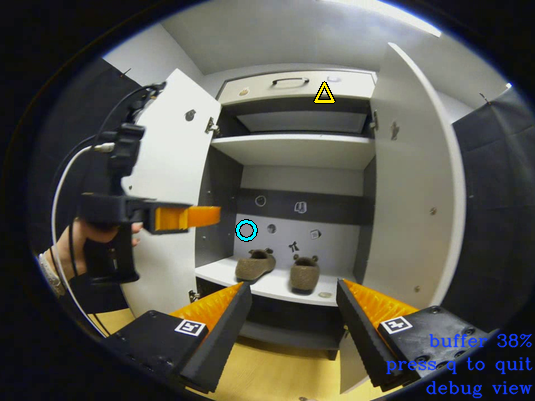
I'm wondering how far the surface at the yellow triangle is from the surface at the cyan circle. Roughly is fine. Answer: 635 millimeters
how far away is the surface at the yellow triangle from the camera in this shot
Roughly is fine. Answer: 428 millimeters
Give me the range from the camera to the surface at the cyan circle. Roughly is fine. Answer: 709 millimeters
